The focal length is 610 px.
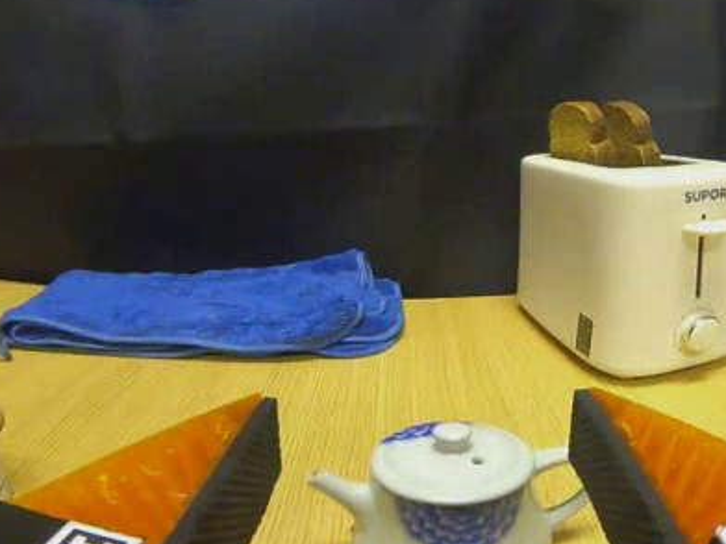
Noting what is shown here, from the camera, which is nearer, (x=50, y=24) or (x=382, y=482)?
(x=382, y=482)

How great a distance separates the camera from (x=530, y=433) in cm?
33.8

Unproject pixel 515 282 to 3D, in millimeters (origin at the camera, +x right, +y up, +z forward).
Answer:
(156, -15, 597)

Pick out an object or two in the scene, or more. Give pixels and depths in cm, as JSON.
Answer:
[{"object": "teapot", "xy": [452, 533], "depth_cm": 19.2}]

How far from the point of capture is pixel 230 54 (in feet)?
1.692

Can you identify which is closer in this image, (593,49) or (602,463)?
(602,463)

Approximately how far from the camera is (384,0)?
0.502 m

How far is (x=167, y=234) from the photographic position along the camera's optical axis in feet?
1.922

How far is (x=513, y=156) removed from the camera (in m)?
0.556

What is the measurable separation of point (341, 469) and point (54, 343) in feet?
0.955

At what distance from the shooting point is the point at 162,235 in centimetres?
58.7

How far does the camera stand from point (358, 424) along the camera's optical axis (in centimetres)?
36.7

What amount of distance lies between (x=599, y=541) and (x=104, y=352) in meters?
0.395

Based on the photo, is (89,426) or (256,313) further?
(256,313)

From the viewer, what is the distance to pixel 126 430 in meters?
0.351

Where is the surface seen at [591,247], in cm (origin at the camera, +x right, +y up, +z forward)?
(15.3, 1.5, 37.7)

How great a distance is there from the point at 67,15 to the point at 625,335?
600mm

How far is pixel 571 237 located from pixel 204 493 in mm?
357
